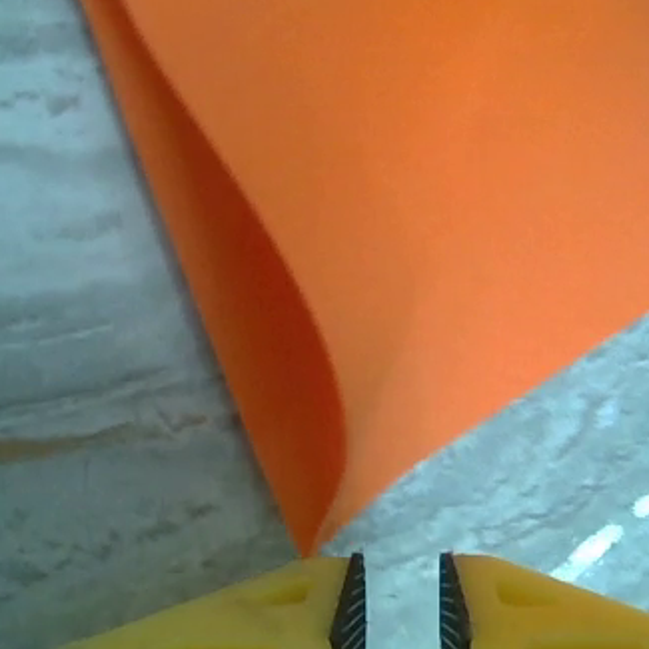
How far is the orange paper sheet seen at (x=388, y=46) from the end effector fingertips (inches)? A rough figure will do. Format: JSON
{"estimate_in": 3}
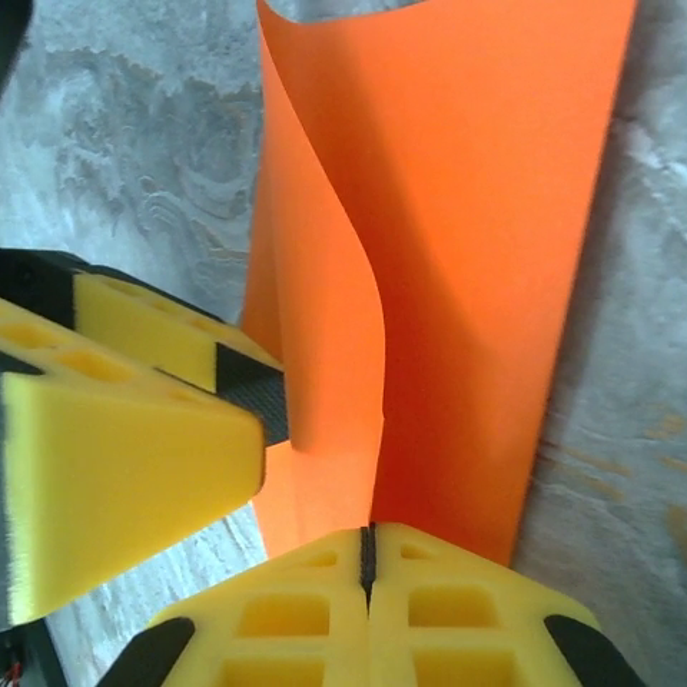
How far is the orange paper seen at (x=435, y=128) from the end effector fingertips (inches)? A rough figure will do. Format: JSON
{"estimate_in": 3}
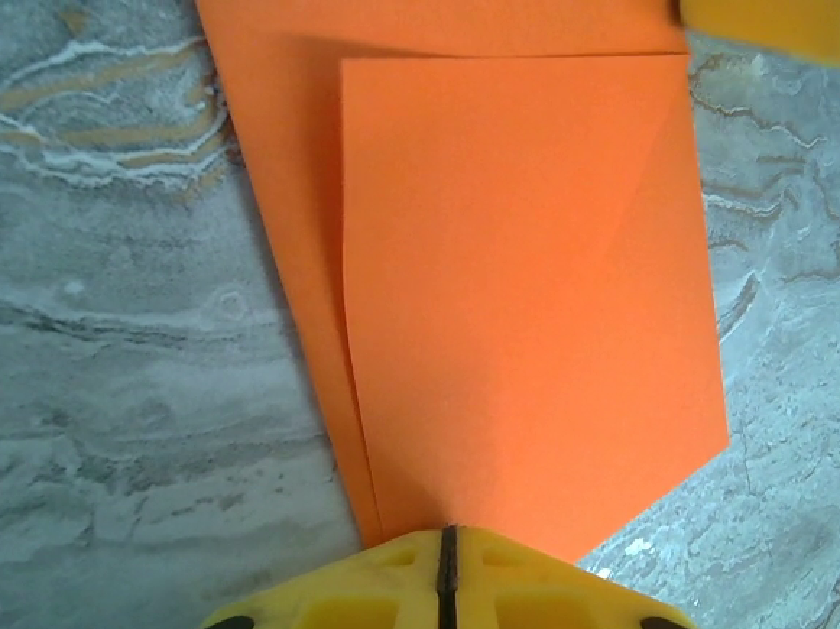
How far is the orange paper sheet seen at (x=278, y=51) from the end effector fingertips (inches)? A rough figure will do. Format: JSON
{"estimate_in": 3}
